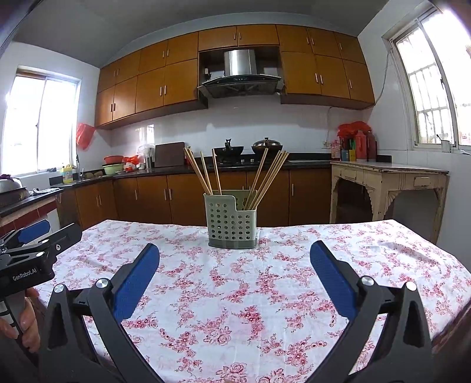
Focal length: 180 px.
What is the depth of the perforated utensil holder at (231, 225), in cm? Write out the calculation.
True size ≈ 12.4 cm
Opposite edges: (207, 220), (256, 218)
Size in pixels = sqrt((256 - 207)^2 + (220 - 218)^2) = 49 px
Depth = focal length * true size / size in pixels = 180 * 12.4 / 49 = 45.6 cm
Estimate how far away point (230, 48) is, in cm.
152.4
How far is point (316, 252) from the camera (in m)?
0.102
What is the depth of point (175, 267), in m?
0.364
